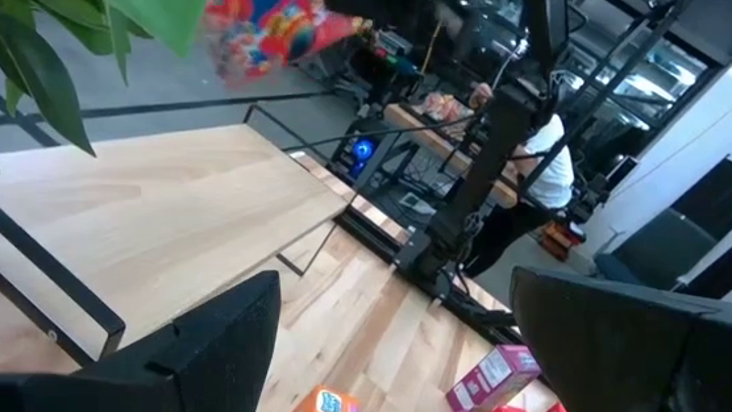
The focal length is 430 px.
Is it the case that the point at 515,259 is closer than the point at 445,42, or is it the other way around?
the point at 445,42

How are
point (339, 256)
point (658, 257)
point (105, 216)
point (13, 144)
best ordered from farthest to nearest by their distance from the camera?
1. point (658, 257)
2. point (13, 144)
3. point (339, 256)
4. point (105, 216)

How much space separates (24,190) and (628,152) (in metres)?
3.922

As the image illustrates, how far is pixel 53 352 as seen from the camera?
0.372 metres

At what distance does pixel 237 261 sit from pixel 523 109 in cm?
46.1

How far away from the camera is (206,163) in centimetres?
47.5

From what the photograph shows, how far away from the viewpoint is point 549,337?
0.089 metres

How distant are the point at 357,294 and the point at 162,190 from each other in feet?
1.266

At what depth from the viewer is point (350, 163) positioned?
255.8 centimetres

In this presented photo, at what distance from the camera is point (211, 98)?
273.2cm

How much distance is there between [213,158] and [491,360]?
1.437 feet

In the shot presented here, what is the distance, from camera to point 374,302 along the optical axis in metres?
0.709

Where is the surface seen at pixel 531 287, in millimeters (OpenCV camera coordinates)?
(37, 18, 95)

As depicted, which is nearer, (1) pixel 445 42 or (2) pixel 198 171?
(1) pixel 445 42

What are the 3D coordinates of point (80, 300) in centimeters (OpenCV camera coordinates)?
(-16.1, 5.4, 23.4)

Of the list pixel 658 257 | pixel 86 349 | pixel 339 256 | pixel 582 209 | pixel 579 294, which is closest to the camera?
pixel 579 294

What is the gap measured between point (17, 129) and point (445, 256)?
1.832 metres

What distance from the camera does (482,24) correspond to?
333mm

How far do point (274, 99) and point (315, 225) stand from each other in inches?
115.46

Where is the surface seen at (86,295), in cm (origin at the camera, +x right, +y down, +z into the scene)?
(-16.1, 5.1, 23.8)

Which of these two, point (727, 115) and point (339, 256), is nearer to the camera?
point (339, 256)

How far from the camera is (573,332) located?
0.264 ft

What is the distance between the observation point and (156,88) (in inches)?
96.31
